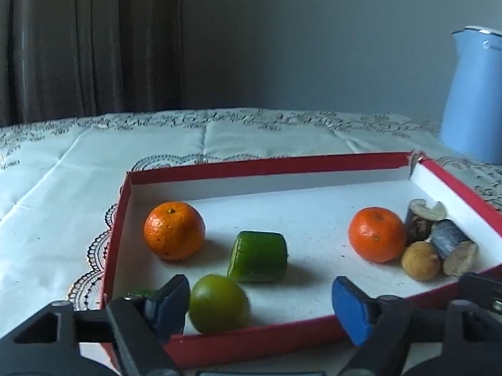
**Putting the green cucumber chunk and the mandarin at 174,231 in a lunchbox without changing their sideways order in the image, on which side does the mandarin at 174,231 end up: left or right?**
left

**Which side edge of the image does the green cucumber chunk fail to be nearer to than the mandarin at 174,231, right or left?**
left

